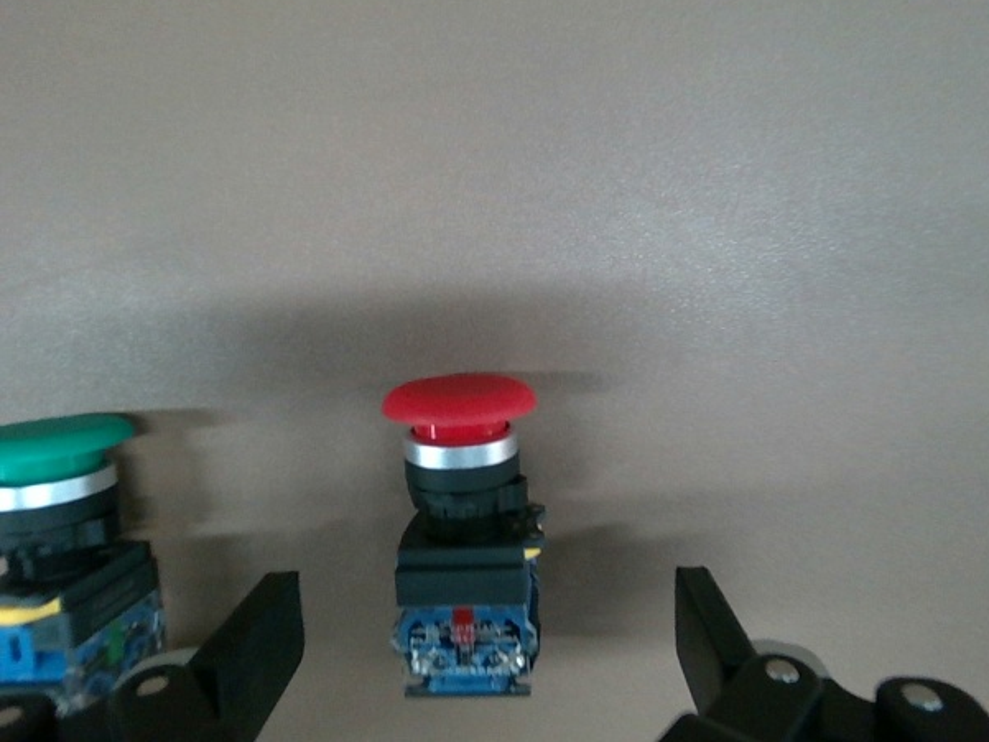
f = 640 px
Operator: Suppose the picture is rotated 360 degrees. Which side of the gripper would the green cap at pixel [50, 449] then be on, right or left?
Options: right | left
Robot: left
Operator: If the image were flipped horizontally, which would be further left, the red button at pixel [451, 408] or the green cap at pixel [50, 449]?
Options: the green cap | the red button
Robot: the red button
